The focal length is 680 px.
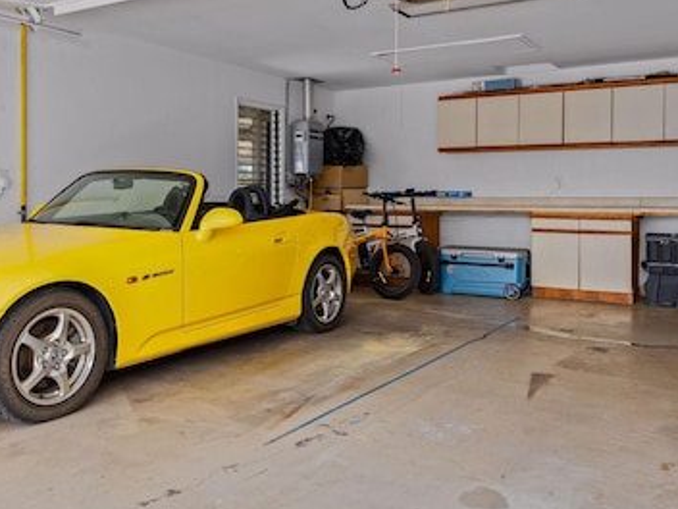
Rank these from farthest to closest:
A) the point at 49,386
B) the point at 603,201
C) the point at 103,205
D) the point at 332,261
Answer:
the point at 603,201, the point at 332,261, the point at 103,205, the point at 49,386

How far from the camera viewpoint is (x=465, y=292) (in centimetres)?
719

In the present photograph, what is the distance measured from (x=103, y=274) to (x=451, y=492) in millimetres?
1832

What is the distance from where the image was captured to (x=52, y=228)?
3.75 metres

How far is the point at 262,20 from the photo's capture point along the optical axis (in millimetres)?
5254

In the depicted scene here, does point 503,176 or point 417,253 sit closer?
point 417,253

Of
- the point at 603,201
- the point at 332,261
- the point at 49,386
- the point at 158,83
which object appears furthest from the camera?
the point at 603,201

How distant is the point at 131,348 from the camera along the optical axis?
3401 mm

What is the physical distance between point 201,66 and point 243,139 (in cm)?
108

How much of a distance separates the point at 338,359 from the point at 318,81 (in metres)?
4.98

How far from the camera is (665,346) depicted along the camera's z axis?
4881mm

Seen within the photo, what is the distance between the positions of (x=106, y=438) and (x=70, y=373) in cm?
46

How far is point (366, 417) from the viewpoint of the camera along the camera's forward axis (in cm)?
322

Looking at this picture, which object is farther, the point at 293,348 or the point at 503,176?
the point at 503,176

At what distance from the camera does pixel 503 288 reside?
22.9ft

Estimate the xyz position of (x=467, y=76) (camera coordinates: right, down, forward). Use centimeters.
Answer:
(149, -209, 796)

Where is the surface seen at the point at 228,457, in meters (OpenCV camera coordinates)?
(-0.43, 0.78, 2.71)

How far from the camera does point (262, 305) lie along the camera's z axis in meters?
4.34

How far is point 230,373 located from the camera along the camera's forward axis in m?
3.90

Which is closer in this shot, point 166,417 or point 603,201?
point 166,417

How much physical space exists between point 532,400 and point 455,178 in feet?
16.9

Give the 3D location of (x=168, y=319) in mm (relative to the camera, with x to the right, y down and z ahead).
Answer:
(-897, 335, 3583)

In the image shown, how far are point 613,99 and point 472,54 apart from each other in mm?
1625
